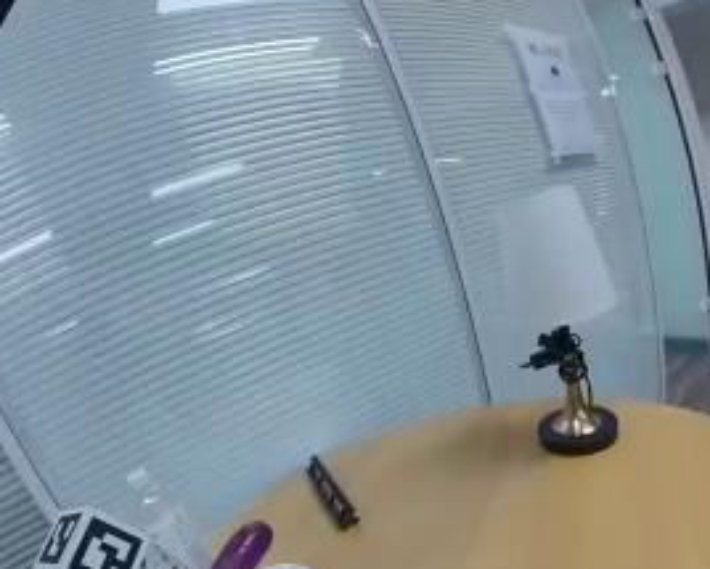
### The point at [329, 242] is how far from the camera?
94.4 cm

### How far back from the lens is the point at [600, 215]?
146.7 cm

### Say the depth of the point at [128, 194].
76.7 cm

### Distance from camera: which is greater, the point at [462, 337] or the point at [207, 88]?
the point at [462, 337]

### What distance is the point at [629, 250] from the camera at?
156.5 cm

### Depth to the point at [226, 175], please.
86.2 cm

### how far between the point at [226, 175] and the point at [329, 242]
26.3 cm

